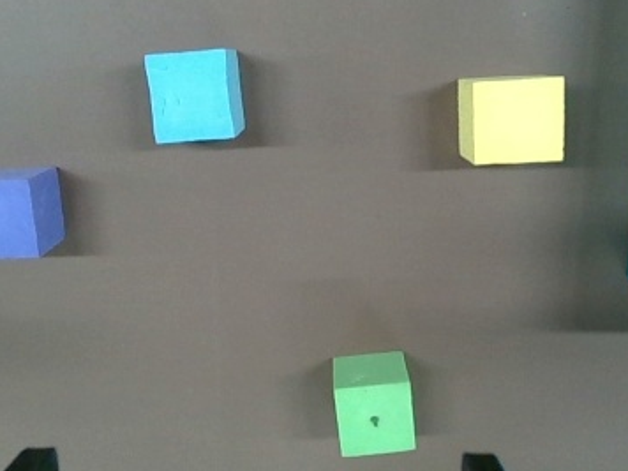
Q: Along the viewing direction, how far away is the spot at (473, 256)? Tell me briefly.
A: About 0.567 m from the camera.
Q: For the log: distance between the spot at (471, 336) and the spot at (240, 150)? Tell me briefly.
A: 0.249 m or so.
Q: What's the depth of the spot at (87, 18) in this frame? Tell me briefly.
A: Roughly 0.527 m from the viewpoint.
Q: So how far away from us is the spot at (533, 360) in this picture? Answer in a sentence.
A: The spot at (533, 360) sits about 0.588 m away.
Q: What is the depth value of the spot at (471, 336)? Tell me briefly.
A: Roughly 0.583 m.
Q: What is the depth value of the spot at (240, 150)? Tell me briefly.
A: Somewhere near 0.550 m.
